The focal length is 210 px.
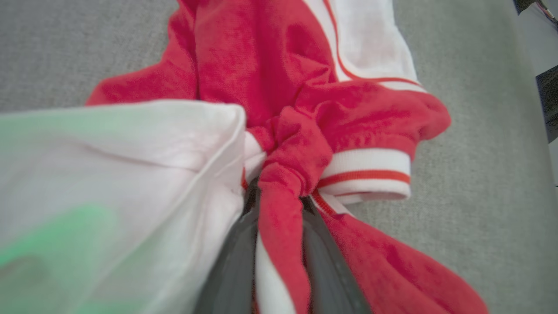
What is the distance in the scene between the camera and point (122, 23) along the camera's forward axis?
0.334 ft

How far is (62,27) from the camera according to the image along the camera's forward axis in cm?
10.1

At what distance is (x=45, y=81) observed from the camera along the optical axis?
0.09m

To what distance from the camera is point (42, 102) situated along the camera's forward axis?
92 millimetres

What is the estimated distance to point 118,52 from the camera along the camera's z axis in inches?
3.89

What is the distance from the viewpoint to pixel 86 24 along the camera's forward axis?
10.1 cm

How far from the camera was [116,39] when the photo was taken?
0.10 metres

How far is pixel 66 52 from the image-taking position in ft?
0.32

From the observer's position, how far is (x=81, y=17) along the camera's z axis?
10.2 centimetres
